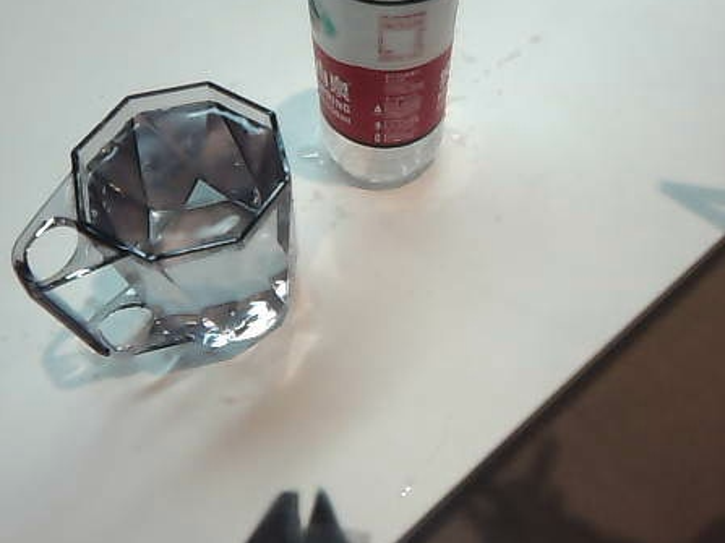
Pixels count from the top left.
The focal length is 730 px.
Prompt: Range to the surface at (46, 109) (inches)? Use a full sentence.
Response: The depth of the surface at (46, 109) is 16.5 inches.

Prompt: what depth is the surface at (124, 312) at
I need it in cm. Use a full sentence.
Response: Measured from the camera, the surface at (124, 312) is 35.3 centimetres away.

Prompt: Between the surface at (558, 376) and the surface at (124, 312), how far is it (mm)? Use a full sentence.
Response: Going straight from the surface at (124, 312) to the surface at (558, 376) covers 205 millimetres.

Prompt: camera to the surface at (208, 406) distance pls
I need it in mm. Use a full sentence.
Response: From the viewpoint of this photo, the surface at (208, 406) is 334 millimetres away.

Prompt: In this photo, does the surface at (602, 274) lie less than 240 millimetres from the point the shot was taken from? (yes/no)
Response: no

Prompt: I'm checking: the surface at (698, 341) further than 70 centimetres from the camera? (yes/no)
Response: yes

